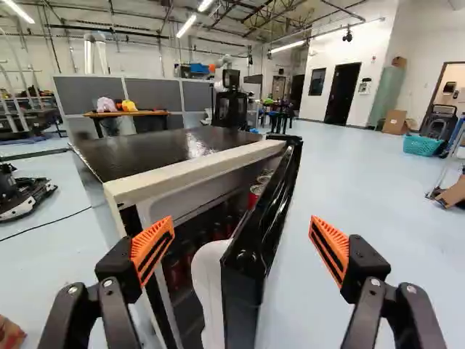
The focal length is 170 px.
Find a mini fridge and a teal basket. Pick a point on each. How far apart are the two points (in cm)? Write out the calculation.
Mini fridge: at (174, 145), depth ≈ 41.3 cm
Teal basket: at (421, 145), depth ≈ 314.0 cm
Gap in the image plane ≈ 357.4 cm
Depth gap = 314.0 - 41.3 = 272.7 cm
Total distance = √(gap in the image plane² + depth gap²) = √(357.4² + 272.7²) = 449.6 cm
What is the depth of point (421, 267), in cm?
104.7
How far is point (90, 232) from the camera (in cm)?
124.0
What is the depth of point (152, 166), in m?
0.290
